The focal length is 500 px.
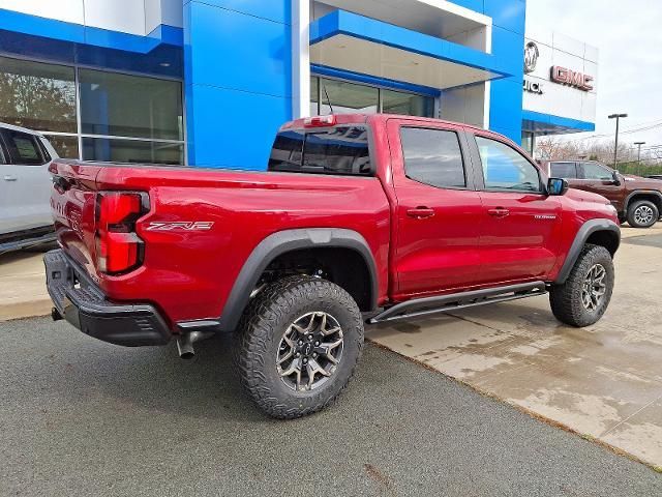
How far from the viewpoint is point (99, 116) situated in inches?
428

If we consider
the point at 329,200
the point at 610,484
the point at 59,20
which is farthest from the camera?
the point at 59,20

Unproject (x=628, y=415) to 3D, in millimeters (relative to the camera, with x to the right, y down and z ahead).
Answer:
(1810, 1016, 3061)

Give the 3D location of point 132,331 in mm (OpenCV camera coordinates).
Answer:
(-968, 407, 2457)

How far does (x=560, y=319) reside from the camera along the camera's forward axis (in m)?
4.86

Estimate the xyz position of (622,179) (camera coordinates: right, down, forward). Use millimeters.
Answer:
(7955, -1879, 13742)

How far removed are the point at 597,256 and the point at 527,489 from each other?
3.07m

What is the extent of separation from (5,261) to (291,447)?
21.8ft

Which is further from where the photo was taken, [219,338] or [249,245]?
[219,338]

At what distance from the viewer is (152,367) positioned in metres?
3.67

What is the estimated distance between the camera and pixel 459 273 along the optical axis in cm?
373

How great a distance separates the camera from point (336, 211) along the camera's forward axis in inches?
118

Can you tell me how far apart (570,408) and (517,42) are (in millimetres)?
14988

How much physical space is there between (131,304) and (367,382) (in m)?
1.73

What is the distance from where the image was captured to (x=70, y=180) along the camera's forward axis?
286cm

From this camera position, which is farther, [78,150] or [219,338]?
[78,150]

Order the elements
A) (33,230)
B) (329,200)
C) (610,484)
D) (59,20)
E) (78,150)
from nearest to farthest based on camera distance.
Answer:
(610,484)
(329,200)
(33,230)
(59,20)
(78,150)

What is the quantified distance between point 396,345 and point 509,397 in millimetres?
1153

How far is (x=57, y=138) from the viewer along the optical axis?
10.4m

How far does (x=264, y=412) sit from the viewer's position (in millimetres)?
2822

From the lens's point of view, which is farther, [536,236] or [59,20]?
[59,20]

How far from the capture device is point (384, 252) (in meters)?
3.24

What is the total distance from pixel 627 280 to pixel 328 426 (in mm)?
6110
